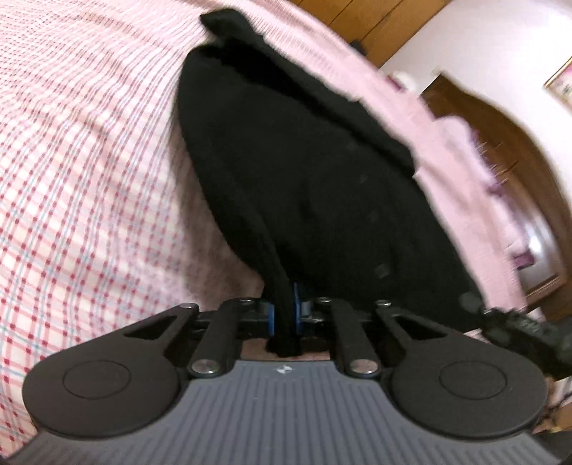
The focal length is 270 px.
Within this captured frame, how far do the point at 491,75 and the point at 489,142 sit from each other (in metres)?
0.743

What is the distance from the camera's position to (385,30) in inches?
89.99

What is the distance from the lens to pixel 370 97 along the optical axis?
0.662 m

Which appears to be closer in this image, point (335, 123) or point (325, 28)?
point (335, 123)

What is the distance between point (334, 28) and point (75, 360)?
3.166 metres

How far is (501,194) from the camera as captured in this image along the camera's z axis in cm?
113.7

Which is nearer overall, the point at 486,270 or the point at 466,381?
the point at 466,381

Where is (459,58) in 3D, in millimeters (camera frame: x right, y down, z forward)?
(1602, -1538, 1715)

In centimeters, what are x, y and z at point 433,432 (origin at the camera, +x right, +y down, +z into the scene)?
(3.0, 4.1, 3.5)

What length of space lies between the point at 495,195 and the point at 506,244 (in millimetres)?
314

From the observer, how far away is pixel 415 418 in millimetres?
40

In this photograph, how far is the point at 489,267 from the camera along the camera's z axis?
0.611 m

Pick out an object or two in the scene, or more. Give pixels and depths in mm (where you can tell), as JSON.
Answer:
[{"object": "pink checked bedspread", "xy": [78, 171]}, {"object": "black cardigan", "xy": [321, 186]}, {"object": "wooden headboard", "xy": [501, 142], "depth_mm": 1262}]

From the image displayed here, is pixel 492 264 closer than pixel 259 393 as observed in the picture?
No

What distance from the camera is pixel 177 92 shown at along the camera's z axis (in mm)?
180

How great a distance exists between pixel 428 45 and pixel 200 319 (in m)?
3.173

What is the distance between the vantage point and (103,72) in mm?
140

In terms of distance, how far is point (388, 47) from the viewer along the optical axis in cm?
246.2
